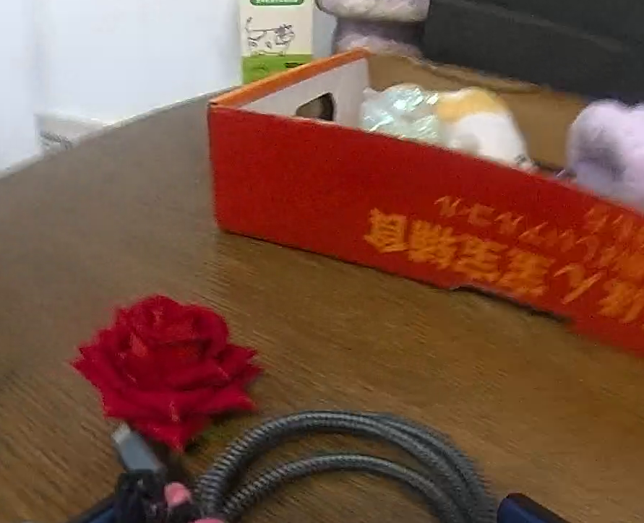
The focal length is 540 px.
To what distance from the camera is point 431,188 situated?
0.739ft

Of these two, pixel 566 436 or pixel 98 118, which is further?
pixel 98 118

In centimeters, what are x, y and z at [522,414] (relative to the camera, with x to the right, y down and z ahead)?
(7.6, 5.5, 18.6)

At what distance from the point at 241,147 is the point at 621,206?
0.170 meters

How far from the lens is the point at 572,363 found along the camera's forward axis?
21.2 centimetres

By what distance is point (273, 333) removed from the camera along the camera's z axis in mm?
219

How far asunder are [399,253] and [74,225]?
191 mm

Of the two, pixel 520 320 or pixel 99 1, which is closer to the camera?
pixel 520 320

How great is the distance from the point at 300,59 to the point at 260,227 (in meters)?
0.303

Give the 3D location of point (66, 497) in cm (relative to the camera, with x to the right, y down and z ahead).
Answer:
(-8.2, 7.1, 14.5)

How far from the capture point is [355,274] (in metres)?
0.259

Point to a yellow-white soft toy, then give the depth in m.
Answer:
(475, 120), 0.341 m

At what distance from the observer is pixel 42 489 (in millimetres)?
146

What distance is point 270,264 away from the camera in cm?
26.3

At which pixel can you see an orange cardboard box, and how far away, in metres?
(504, 240), 0.223 metres

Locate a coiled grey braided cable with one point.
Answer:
[345,514]

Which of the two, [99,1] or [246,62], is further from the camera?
[99,1]

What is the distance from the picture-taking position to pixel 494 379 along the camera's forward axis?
0.660 ft

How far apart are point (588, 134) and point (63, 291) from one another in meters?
0.272

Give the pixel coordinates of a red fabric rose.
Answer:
(168, 366)

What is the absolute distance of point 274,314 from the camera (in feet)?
0.754
